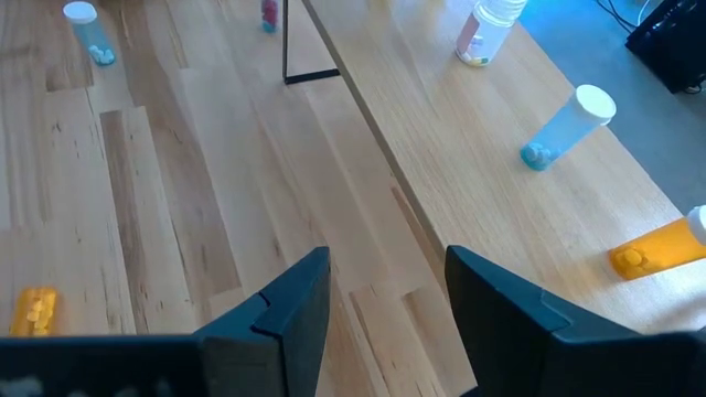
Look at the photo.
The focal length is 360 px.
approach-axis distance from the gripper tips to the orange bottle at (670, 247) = 3 inches
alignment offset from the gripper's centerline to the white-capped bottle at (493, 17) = 3 inches right; 4 inches up
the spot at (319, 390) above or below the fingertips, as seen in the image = below
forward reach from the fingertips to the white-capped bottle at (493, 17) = 8 inches
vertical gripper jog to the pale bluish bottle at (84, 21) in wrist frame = 4 inches up
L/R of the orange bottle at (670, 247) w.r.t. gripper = right
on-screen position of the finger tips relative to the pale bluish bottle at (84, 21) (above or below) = below
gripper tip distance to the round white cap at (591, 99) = 7 inches
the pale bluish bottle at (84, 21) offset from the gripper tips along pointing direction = 12 inches
